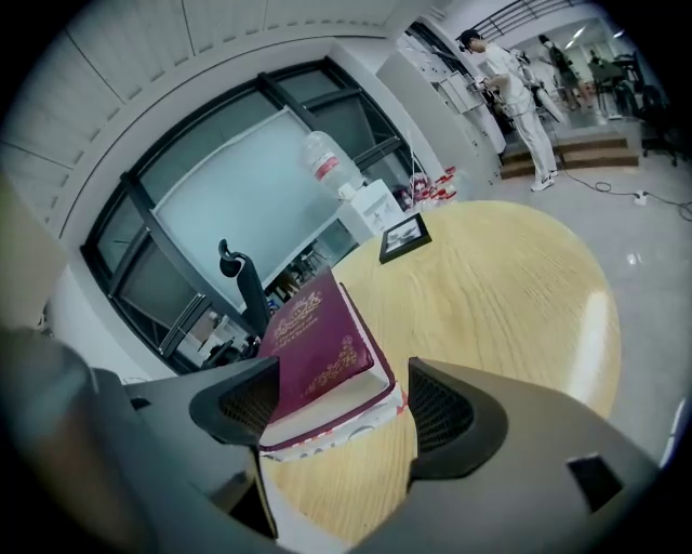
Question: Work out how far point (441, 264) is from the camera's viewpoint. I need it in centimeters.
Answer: Its depth is about 22.4 centimeters.

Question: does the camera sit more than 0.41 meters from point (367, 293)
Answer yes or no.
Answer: no

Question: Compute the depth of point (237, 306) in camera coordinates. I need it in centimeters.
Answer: About 129.3 centimeters from the camera.

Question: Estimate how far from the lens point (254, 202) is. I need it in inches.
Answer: About 48.6 inches.

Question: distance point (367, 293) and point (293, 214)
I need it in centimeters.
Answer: 132.7 centimeters

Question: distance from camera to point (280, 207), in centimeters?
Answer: It's 132.5 centimeters away.

